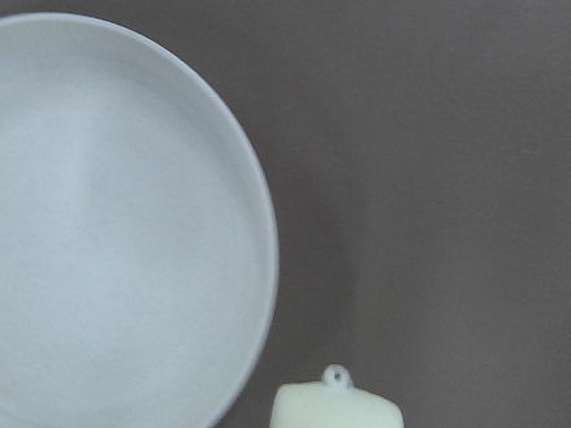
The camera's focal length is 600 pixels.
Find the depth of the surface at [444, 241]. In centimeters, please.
Its depth is about 26.0 centimeters.
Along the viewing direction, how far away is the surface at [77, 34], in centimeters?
Close to 25.8 centimeters.
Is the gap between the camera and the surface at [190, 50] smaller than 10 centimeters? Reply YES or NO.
NO
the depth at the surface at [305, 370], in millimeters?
The camera is 268 millimeters from the surface at [305, 370].
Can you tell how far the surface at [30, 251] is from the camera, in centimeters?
28.0 centimeters, roughly.
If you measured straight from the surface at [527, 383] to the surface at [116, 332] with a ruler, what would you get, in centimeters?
roughly 18.0 centimeters
